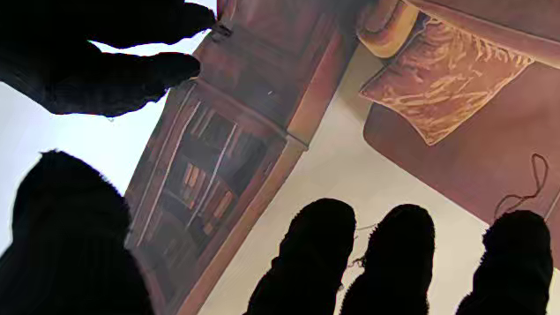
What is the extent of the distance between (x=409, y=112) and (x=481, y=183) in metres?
0.19

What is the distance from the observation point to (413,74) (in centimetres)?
86.4

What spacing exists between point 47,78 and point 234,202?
772 millimetres

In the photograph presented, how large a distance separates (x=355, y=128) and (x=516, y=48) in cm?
33.0

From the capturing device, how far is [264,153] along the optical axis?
3.249 ft

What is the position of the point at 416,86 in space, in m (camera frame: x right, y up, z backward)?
(0.248, 0.129, -0.866)

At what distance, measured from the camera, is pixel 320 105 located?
0.93 metres

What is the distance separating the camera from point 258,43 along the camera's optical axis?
984mm

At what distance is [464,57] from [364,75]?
183 millimetres

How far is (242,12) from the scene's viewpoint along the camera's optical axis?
1001mm

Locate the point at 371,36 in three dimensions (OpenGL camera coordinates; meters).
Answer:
(0.171, 0.224, -0.892)

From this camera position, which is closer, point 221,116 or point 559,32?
point 559,32

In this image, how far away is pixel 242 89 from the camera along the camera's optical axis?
100.5cm

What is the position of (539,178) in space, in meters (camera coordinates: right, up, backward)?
(0.405, -0.033, -0.738)

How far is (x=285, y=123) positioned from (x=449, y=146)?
0.32 meters

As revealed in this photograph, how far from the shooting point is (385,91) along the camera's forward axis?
0.89 metres

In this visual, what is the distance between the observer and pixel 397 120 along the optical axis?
937 millimetres

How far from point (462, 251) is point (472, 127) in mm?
214

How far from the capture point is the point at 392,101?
2.938 ft
